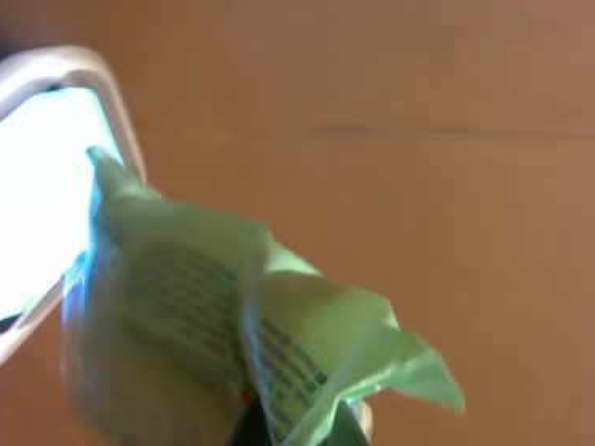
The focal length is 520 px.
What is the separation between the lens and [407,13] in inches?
9.31

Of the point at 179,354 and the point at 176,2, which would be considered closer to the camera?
the point at 179,354

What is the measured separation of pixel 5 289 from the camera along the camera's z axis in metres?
0.185

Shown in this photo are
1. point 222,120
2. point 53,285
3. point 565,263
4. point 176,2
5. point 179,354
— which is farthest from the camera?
point 565,263

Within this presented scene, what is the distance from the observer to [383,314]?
0.317 ft

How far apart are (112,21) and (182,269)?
18.2 centimetres

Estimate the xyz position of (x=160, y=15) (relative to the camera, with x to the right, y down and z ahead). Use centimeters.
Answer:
(-6.4, -9.8, 24.3)

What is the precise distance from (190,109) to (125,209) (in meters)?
0.164

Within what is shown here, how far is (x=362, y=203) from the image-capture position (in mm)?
320

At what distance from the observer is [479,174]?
300 millimetres

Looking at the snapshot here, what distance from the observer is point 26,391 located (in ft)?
0.999

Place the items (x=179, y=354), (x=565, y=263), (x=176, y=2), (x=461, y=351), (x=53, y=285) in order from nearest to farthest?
(x=179, y=354), (x=53, y=285), (x=176, y=2), (x=565, y=263), (x=461, y=351)

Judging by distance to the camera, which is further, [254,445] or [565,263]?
[565,263]

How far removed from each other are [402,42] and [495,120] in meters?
0.068

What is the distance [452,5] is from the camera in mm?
233

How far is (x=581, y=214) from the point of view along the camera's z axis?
31.6 centimetres

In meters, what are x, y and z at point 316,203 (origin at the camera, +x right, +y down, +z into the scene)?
(0.012, -0.012, 0.322)

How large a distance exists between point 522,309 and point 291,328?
0.344 meters

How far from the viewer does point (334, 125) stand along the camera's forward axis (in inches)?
11.07

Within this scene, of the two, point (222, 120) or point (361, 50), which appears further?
point (222, 120)

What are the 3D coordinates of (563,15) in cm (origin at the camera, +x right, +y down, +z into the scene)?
(11.9, -9.3, 23.2)
